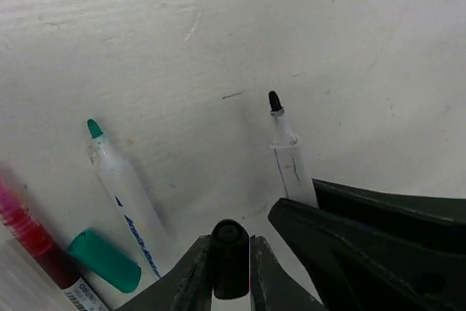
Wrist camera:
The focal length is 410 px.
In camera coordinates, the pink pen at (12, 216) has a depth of 14cm.
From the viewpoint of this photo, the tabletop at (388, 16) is 21cm away.
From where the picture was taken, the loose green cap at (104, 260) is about 16cm away.
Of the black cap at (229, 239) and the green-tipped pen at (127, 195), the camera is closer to the black cap.
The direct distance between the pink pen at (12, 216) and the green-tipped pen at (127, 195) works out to 4cm.
